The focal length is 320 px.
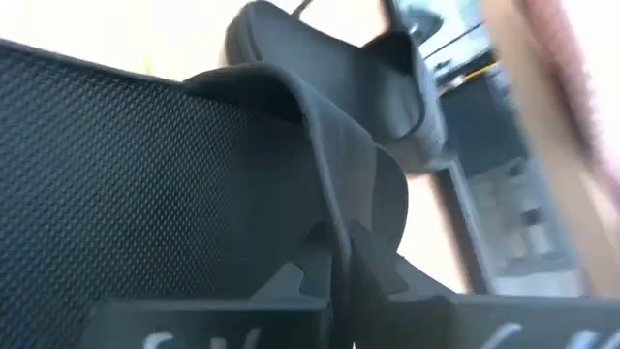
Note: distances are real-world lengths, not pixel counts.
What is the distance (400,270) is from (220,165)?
91 mm

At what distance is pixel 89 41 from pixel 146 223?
0.097 meters

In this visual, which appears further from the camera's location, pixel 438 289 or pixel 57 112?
pixel 57 112

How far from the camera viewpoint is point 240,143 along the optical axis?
140mm

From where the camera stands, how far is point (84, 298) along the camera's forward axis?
0.104 metres

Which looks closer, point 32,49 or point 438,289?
point 438,289

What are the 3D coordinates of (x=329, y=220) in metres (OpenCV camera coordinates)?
(0.007, 0.013, 0.092)

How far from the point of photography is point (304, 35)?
24.8 cm

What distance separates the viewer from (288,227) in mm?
150

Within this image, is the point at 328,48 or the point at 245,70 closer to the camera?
the point at 245,70

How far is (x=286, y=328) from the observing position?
36mm

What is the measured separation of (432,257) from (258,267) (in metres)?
0.215

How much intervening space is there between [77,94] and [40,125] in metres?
0.016

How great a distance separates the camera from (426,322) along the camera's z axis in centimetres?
4.6

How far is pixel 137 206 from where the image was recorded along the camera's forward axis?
0.116 m

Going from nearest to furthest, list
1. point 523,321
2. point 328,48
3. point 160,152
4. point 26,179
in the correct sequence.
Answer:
point 523,321, point 26,179, point 160,152, point 328,48

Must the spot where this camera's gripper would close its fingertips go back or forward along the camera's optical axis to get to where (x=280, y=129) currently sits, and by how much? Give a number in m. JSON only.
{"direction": "forward", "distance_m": 0.042}

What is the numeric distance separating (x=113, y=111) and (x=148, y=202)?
3.5 centimetres

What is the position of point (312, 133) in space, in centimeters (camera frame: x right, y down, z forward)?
(0.2, -1.4, 10.1)

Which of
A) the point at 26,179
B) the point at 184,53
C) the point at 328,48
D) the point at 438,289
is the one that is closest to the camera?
the point at 438,289

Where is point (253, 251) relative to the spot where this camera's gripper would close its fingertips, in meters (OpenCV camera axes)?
(-0.034, 0.015, 0.030)

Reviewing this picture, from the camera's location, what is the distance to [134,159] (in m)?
0.117

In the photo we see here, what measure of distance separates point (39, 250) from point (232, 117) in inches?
3.23

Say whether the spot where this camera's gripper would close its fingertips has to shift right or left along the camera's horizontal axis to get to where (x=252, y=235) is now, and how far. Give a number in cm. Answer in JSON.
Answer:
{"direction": "left", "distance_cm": 3.5}

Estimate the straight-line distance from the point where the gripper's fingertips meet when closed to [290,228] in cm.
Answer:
4.6

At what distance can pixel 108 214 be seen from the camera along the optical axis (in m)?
0.110

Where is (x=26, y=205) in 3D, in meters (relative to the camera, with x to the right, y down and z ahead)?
(-0.089, 0.009, 0.099)
